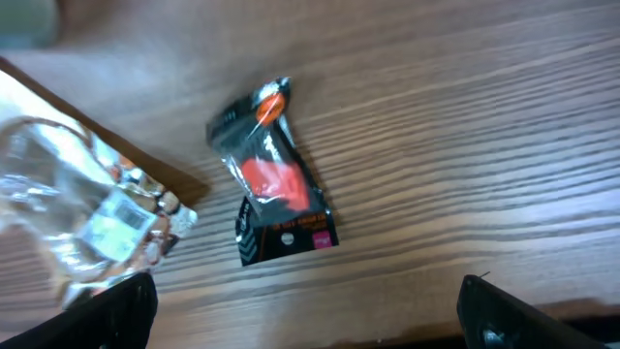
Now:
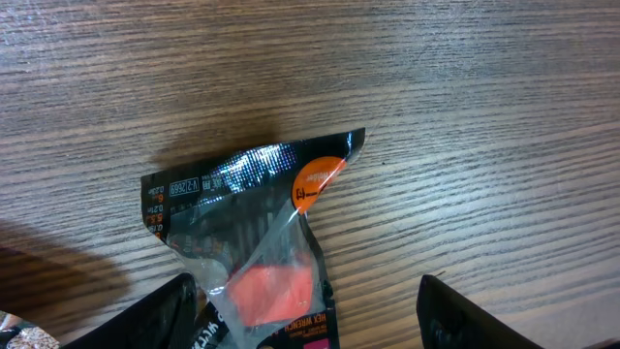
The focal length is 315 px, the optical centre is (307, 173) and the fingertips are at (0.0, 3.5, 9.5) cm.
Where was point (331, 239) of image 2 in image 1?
[318, 160]
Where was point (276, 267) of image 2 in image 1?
[264, 160]
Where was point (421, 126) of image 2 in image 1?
[359, 80]
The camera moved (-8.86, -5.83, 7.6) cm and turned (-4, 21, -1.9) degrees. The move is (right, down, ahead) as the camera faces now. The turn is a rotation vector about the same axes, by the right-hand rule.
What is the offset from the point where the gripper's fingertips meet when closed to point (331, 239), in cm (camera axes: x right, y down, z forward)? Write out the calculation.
Same point in image 1: (318, 160)
Lens distortion: small
Without the rotation = (318, 160) rotated by (4, -21, 1.9) degrees = (199, 135)
Parallax in x = 199 − 331 = -132 px
Pixels from centre = 199 − 307 = -108 px
Depth = (focal length × move right − pixels from centre × move ahead) / parallax = (315 × (-8.86) − (-108) × 7.6) / (-132) = (-2790.9 − (-820.8)) / (-132) = -1970.1 / (-132) = 14.9 cm
Right of the camera = (x − centre x) × depth / focal length = (331 − 307) × 14.9 / 315 = 1.1 cm
Down from the camera = (y − centre y) × depth / focal length = (239 − 173) × 14.9 / 315 = 3.1 cm
From the fingertips = (right, down, depth) − fingertips = (1.1, 3.1, 14.9) − (0.0, 3.5, 9.5) = (1.1, -0.4, 5.4) cm
Between the fingers? no
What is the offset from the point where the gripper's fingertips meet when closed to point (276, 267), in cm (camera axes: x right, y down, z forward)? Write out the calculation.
Same point in image 1: (264, 160)
Lens distortion: small
Without the rotation = (264, 160) rotated by (4, -21, 1.9) degrees = (134, 131)
Parallax in x = 134 − 276 = -142 px
Pixels from centre = 134 − 307 = -173 px
Depth = (focal length × move right − pixels from centre × move ahead) / parallax = (315 × (-8.86) − (-173) × 7.6) / (-142) = (-2790.9 − (-1314.8)) / (-142) = -1476.1 / (-142) = 10.4 cm
Right of the camera = (x − centre x) × depth / focal length = (276 − 307) × 10.4 / 315 = -1.0 cm
Down from the camera = (y − centre y) × depth / focal length = (267 − 173) × 10.4 / 315 = 3.1 cm
From the fingertips = (right, down, depth) − fingertips = (-1.0, 3.1, 10.4) − (0.0, 3.5, 9.5) = (-1.0, -0.4, 0.9) cm
Between the fingers? maybe
